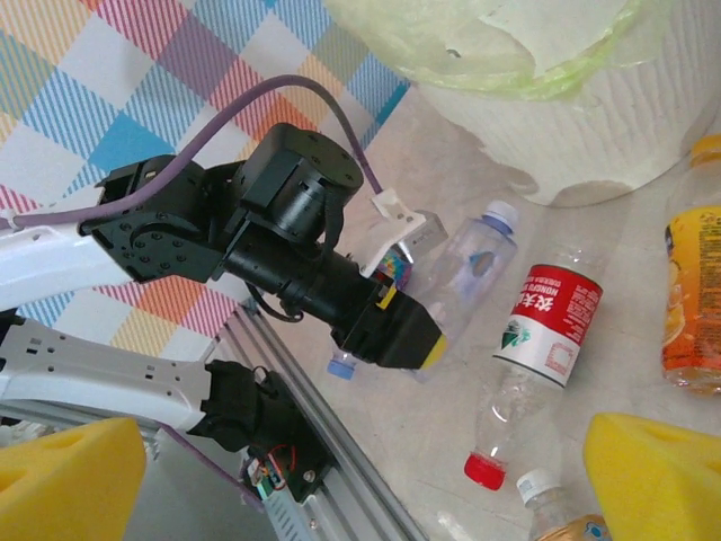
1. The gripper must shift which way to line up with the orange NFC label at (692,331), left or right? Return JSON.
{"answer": "right"}
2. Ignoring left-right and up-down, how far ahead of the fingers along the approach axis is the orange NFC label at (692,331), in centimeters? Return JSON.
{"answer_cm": 17.7}
